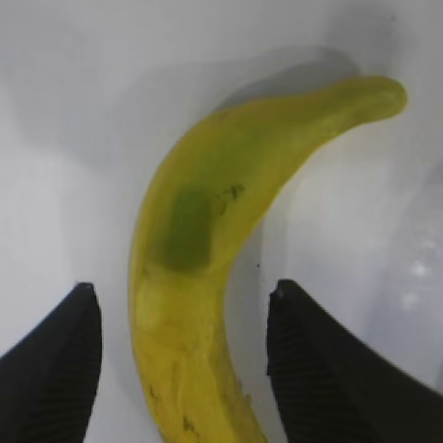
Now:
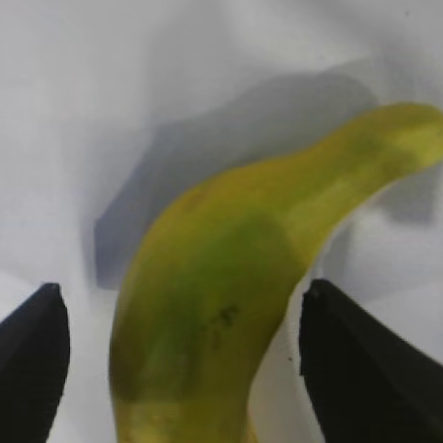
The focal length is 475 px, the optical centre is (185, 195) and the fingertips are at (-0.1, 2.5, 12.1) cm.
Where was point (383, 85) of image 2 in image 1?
[366, 62]
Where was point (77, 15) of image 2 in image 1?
out of view
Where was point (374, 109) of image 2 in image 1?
[357, 77]
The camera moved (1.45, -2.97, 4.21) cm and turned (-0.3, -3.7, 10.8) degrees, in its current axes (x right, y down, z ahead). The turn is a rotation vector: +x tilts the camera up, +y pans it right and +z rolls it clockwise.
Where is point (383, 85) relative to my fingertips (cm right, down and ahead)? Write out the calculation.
Same point in image 1: (366, 62)
Lens distortion: small
Without the rotation = (366, 62) rotated by (0.3, 3.7, -10.8) degrees = (373, 21)
Disparity in y = 21 − 85 = -64 px
Pixels from centre = 21 − 195 = -174 px
Depth = (focal length × move down − pixels from centre × move ahead) / disparity = (475 × (-2.97) − (-174) × 4.21) / (-64) = (-1410.75 − (-732.54)) / (-64) = -678.21 / (-64) = 10.6 cm
Right of the camera = (x − centre x) × depth / focal length = (383 − 185) × 10.6 / 475 = 4.4 cm
Down from the camera = (y − centre y) × depth / focal length = (85 − 195) × 10.6 / 475 = -2.5 cm
Offset = (right, down, depth) − fingertips = (4.4, -2.5, 10.6) − (-0.1, 2.5, 12.1) = (4.5, -5.0, -1.5) cm
Between the fingers? no
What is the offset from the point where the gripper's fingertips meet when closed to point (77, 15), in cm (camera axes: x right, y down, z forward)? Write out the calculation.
Same point in image 1: out of view, so can't triangulate
Depth by eye ≈ 11.1 cm
Right of the camera = (x − centre x) × depth / focal length = (77 − 185) × 11.1 / 475 = -2.5 cm
Down from the camera = (y − centre y) × depth / focal length = (15 − 195) × 11.1 / 475 = -4.2 cm
Offset = (right, down, depth) − fingertips = (-2.5, -4.2, 11.1) − (-0.1, 2.5, 12.1) = (-2.4, -6.7, -1.0) cm
Between the fingers? no
